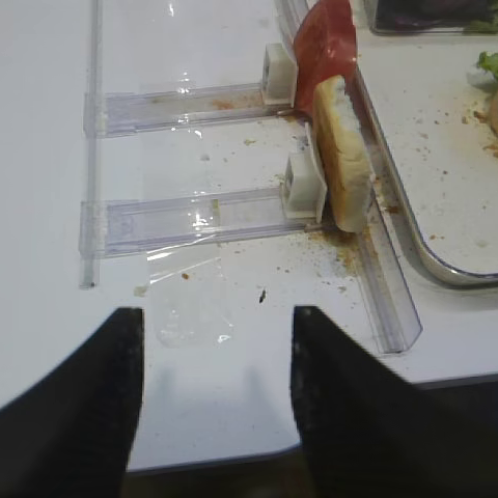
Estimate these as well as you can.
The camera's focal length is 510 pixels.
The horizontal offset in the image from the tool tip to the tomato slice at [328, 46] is 8 cm right.
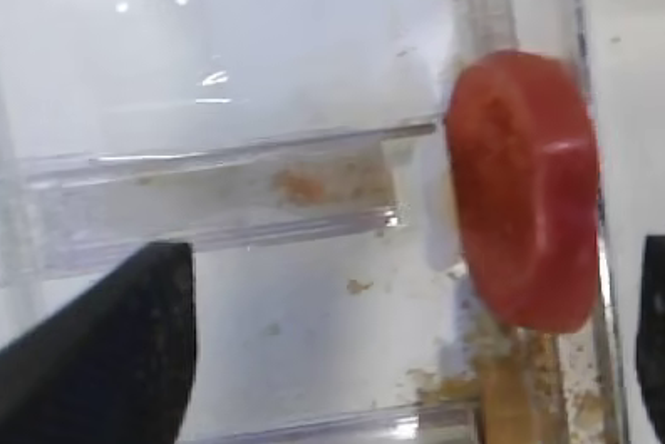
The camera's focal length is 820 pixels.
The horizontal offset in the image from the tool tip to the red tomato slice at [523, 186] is 3 cm right.
